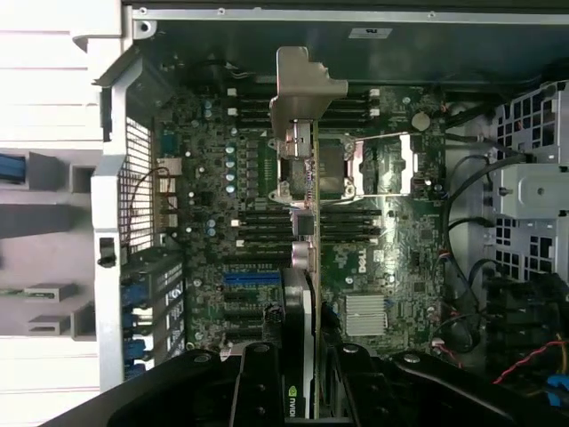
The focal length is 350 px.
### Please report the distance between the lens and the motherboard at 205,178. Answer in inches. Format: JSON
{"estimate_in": 14.7}

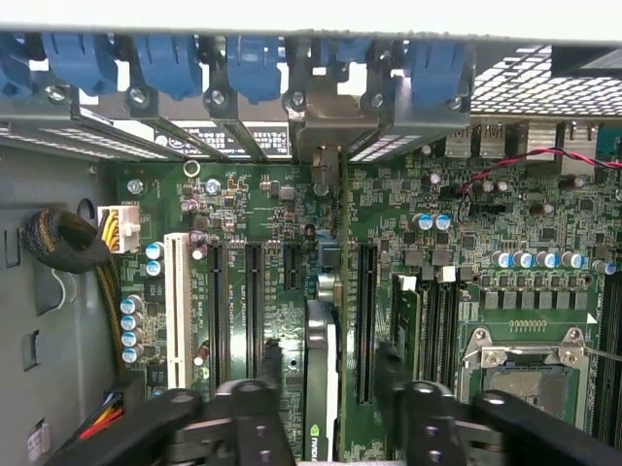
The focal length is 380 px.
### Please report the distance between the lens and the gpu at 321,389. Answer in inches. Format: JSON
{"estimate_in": 5.7}

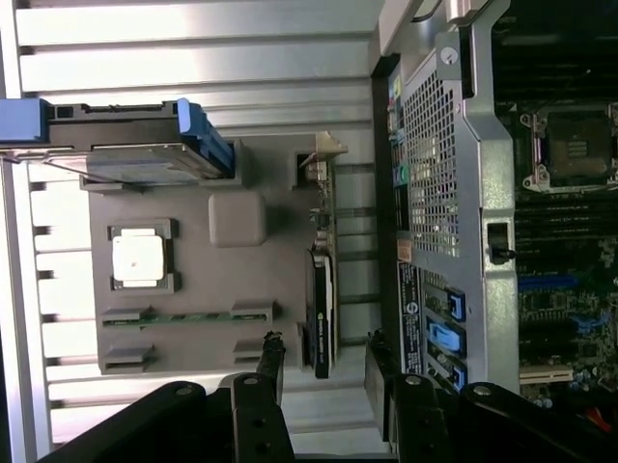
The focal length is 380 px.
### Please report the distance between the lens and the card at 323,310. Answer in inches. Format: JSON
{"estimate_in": 10.5}

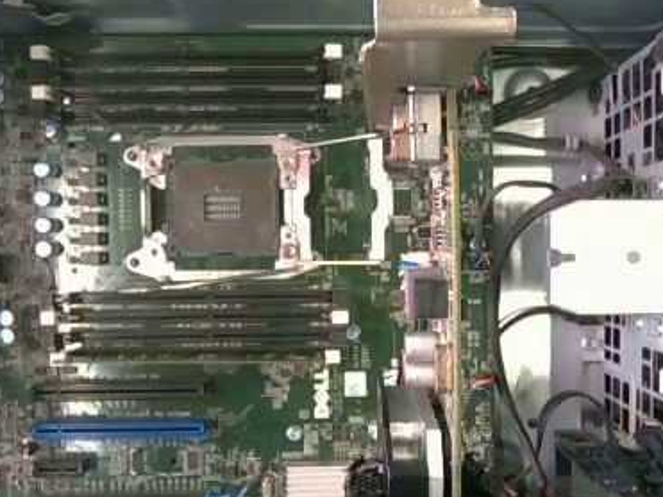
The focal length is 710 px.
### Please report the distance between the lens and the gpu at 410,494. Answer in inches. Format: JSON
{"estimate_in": 5.2}

